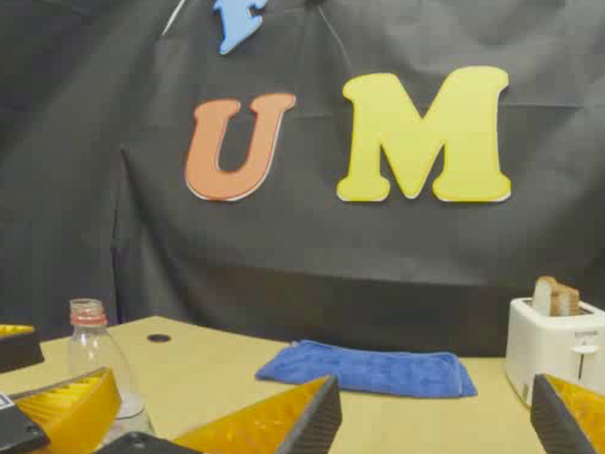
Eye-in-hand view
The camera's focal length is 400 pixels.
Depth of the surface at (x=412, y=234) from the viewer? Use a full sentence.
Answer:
In this image, the depth of the surface at (x=412, y=234) is roughly 72.0 centimeters.
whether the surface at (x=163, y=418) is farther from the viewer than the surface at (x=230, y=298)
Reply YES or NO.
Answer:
NO.
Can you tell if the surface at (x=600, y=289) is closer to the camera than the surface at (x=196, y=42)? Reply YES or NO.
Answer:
YES.
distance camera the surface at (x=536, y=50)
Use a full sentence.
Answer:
In this image, the depth of the surface at (x=536, y=50) is roughly 59.9 centimeters.
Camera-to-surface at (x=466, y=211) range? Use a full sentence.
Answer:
From the viewpoint of this photo, the surface at (x=466, y=211) is 66.6 centimeters away.
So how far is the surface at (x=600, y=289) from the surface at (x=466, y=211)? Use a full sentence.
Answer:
distance from the surface at (x=600, y=289) to the surface at (x=466, y=211) is roughly 31.2 centimeters
